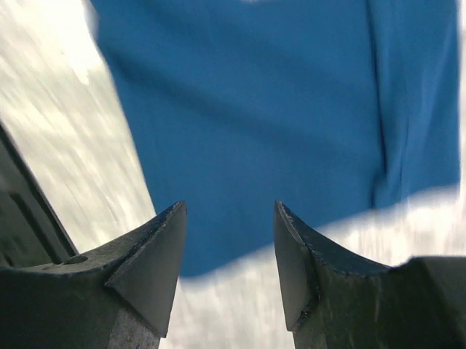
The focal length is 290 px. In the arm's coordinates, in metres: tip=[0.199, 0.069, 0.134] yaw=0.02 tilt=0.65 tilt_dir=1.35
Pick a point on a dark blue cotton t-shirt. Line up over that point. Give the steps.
Dark blue cotton t-shirt: at (316, 105)
Spot straight below the gripper: (210, 161)
Error right in the image: about 0.100 m
Error up in the image: about 0.050 m
Image right, in the arm's axes = (cos(yaw), sin(yaw)) = (cos(0.02), sin(0.02)) = (1.000, 0.020)
Image up, in the arm's axes = (-sin(yaw), cos(yaw)) = (-0.020, 1.000)
Move = error right * image right + error up * image up = 0.100 * (1.000, 0.020) + 0.050 * (-0.020, 1.000) = (0.099, 0.052) m
Goal = tip + move = (0.199, 0.069) + (0.099, 0.052) = (0.298, 0.121) m
Length of the move = sqrt(0.099^2 + 0.052^2) = 0.112 m
Already lined up (within 0.02 m)? 0.112 >= 0.02, so no
